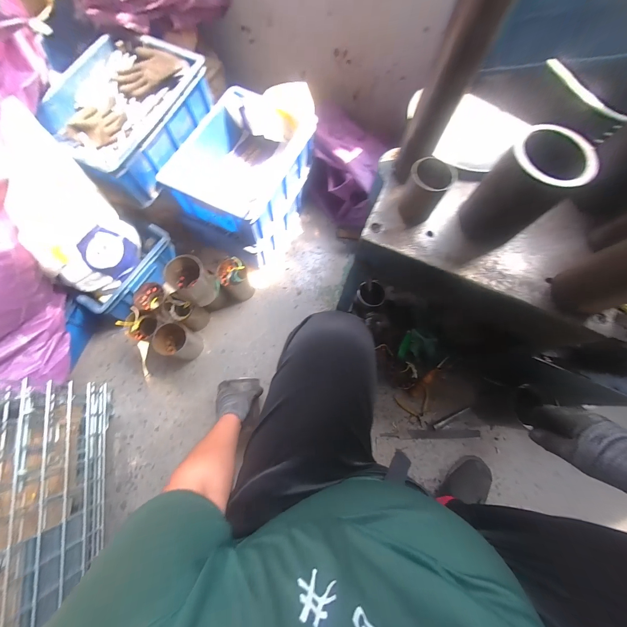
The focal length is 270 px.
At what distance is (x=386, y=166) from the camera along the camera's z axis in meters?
0.552

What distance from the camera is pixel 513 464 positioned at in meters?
0.788

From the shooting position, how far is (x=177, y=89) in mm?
705

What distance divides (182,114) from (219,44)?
47.0cm

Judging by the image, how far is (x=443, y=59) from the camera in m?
0.368

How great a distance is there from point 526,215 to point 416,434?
0.651m

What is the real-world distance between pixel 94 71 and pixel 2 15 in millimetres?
300

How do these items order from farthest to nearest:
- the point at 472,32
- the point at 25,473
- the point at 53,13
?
the point at 53,13 > the point at 25,473 > the point at 472,32

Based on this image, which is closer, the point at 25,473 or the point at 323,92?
the point at 25,473

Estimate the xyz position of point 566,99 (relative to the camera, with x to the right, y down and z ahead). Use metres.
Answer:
(0.536, -0.453, 0.575)

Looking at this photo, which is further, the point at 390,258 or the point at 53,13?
the point at 53,13

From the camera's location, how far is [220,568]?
0.190 m

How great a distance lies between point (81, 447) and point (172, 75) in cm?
95.9

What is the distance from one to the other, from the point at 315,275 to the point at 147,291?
0.539 metres

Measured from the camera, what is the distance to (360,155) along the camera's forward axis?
85.4cm

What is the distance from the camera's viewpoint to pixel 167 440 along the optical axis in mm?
786

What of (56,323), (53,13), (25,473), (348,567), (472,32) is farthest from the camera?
(53,13)

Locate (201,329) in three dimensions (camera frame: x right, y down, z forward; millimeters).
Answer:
(-361, 53, 877)

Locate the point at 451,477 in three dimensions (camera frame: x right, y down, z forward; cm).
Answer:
(39.1, 46.6, 77.0)

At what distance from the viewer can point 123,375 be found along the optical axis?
0.830m

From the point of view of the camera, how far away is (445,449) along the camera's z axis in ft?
2.668

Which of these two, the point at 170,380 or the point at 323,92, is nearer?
the point at 170,380

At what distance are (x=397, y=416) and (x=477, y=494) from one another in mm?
273
